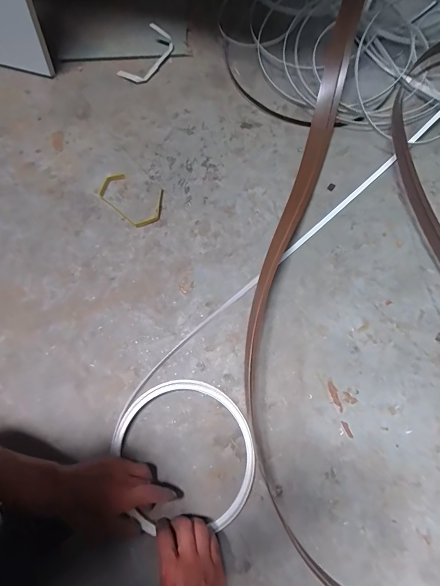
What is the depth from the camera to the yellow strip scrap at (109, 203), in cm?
66.2
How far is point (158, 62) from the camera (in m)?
0.76
